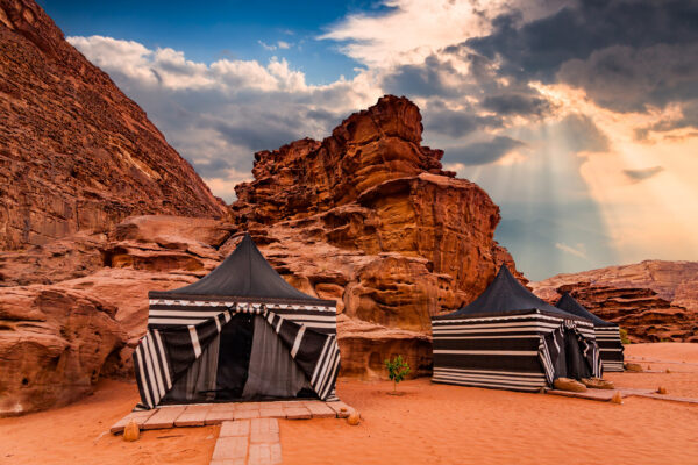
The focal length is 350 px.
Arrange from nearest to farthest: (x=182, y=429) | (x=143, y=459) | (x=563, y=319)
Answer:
(x=143, y=459) < (x=182, y=429) < (x=563, y=319)

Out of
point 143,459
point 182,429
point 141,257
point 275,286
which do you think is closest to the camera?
point 143,459

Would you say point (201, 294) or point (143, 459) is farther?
point (201, 294)

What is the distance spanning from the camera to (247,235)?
1080 centimetres

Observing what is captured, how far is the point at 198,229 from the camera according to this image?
27.5 meters

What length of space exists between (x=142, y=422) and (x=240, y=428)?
1.80 m

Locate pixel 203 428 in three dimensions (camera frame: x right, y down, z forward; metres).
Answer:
(-2.64, 3.54, 6.35)

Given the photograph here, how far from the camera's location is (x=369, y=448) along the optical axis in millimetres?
5551

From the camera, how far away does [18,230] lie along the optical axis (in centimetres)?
2677

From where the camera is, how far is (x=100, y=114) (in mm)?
52500

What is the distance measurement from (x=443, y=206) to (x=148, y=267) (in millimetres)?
17949

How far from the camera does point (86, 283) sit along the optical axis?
1488 centimetres

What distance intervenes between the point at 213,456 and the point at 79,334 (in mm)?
7622

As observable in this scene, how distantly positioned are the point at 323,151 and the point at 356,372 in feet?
75.5

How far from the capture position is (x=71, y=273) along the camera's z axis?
20.4 m

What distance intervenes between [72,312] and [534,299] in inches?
599

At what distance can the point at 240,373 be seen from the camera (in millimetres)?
8617

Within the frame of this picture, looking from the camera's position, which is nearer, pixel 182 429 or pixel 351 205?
pixel 182 429

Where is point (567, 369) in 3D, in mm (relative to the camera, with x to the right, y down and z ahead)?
(8146, 5105, 13125)

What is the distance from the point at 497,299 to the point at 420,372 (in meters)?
4.95

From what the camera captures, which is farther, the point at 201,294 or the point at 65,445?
the point at 201,294

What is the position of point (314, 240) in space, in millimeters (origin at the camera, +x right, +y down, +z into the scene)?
(-2507, 552, 25672)

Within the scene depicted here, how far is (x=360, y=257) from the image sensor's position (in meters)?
21.9
